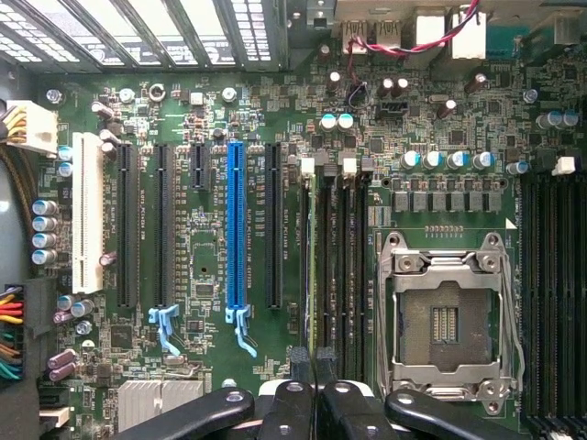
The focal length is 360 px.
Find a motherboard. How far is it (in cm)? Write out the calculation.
Pixel: (253, 217)
Edge pixels: (46, 246), (525, 237)
Apparent size = √((525 - 46)² + (246 - 237)²) = 479 px
True size ≈ 27.4 cm
Distance = focal length × true size / apparent size = 360 × 27.4 / 479 = 20.6 cm
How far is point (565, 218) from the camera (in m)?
0.205
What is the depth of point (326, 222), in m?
0.205
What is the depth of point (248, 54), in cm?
18.8
